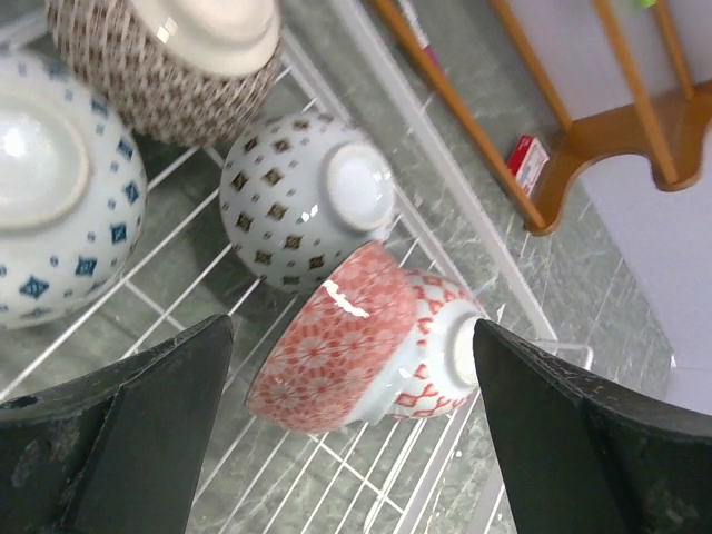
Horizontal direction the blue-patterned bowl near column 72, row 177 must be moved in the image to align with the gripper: right.
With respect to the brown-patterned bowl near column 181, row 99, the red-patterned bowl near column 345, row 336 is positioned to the right in the frame.
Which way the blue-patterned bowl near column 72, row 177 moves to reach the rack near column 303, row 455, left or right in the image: right.
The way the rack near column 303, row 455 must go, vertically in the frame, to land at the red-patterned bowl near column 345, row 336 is up.
